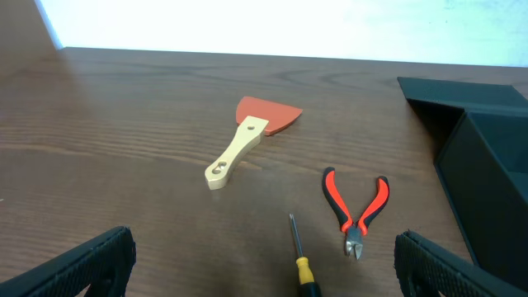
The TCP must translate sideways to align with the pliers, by eighty-seven millimetres right.
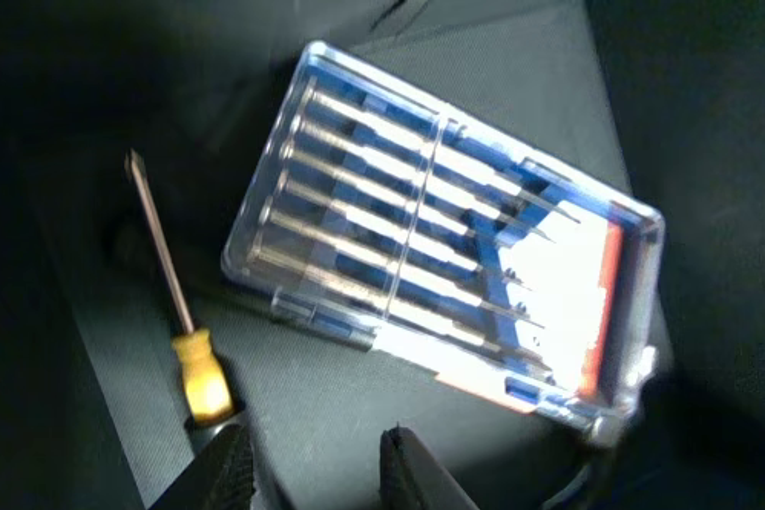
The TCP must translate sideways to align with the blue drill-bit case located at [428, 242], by thirty-two millimetres right.
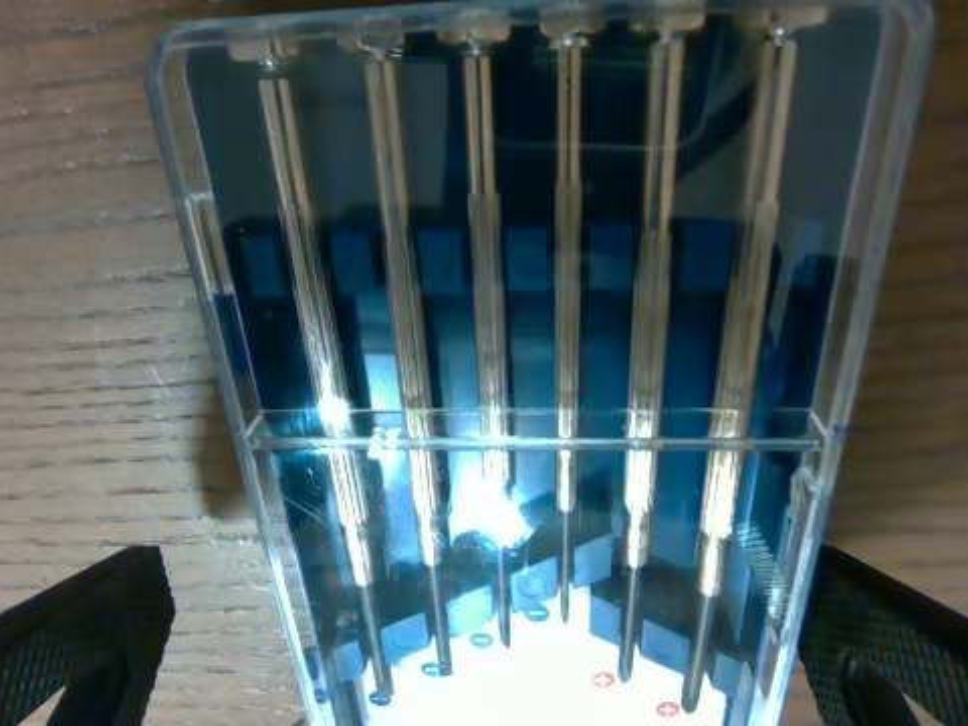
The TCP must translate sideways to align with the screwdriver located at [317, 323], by nineteen millimetres left.
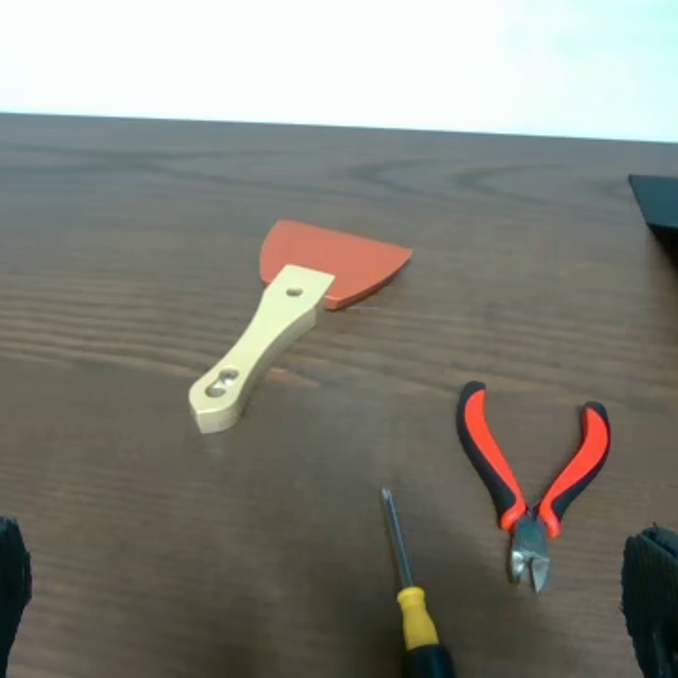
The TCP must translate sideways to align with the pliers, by eighty-seven millimetres right.
